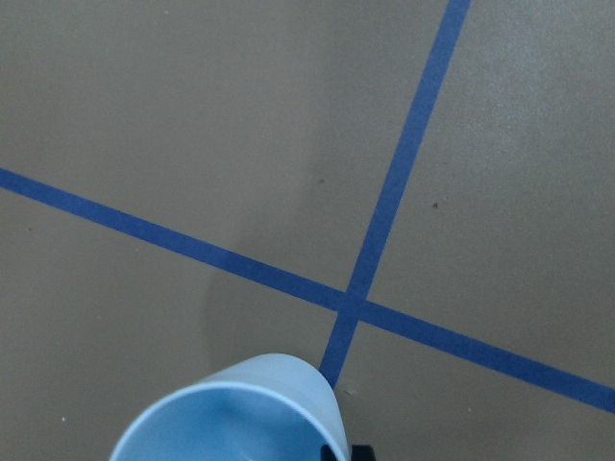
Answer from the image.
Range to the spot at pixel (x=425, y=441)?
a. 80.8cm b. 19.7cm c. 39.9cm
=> b
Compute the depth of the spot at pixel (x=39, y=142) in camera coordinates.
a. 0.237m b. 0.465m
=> a
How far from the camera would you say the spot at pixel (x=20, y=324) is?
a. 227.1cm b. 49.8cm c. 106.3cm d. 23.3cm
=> d
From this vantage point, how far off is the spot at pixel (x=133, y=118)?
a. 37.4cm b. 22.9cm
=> b
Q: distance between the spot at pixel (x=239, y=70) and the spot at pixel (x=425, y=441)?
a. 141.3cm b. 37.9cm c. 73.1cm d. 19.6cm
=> d
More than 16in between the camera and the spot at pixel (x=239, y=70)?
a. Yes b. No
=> b
